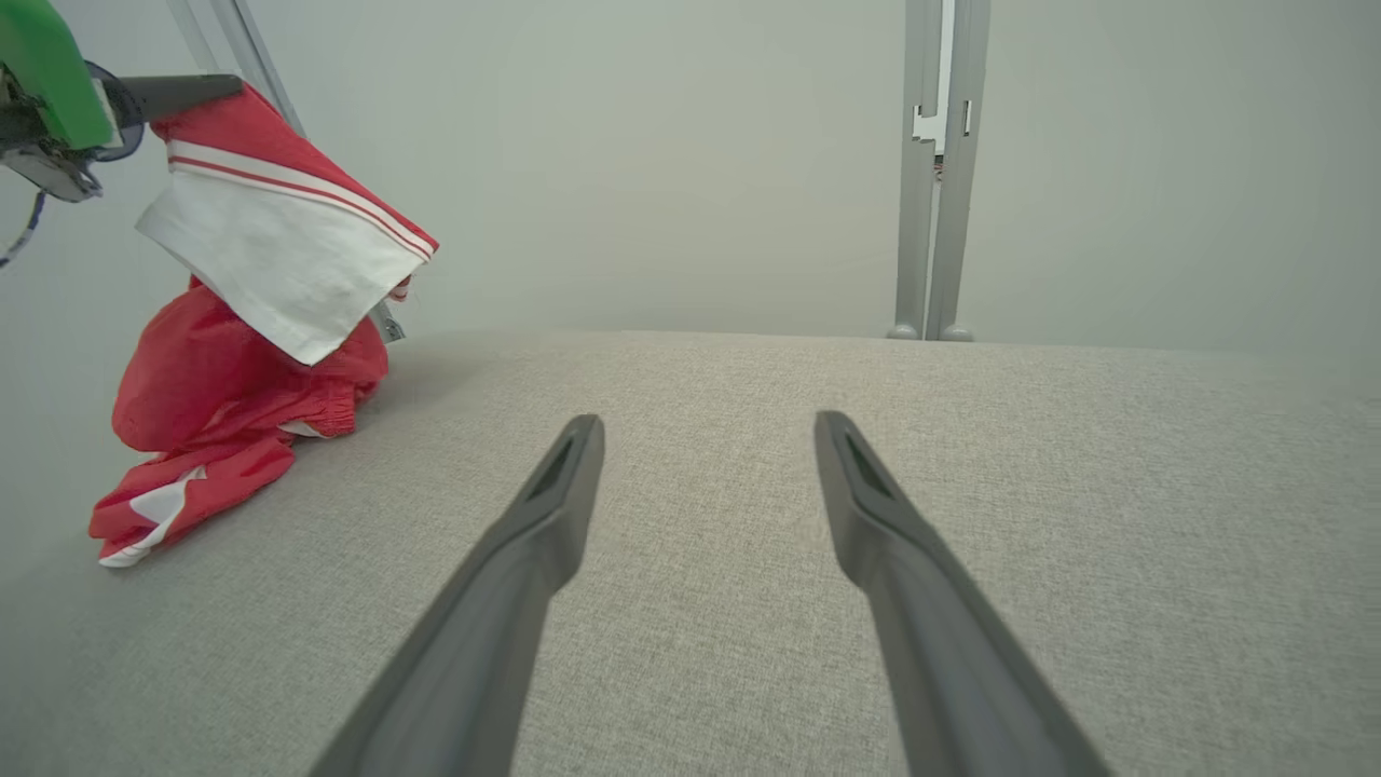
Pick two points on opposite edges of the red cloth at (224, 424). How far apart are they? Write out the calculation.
Actual span ≈ 14.7 cm
Opposite edges: (155, 317), (264, 485)
Span in the image = √((264 − 155)² + (485 − 317)²) = 200 px
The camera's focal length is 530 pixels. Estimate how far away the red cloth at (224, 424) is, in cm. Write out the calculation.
Distance = focal length × actual span / span in the image = 530 × 14.7 / 200 = 39.0 cm
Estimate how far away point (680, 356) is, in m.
0.445
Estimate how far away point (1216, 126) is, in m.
0.488
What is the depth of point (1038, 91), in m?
0.528
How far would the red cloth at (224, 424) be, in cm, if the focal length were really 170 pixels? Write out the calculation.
Distance = focal length × actual span / span in the image = 170 × 14.7 / 200 = 12.5 cm
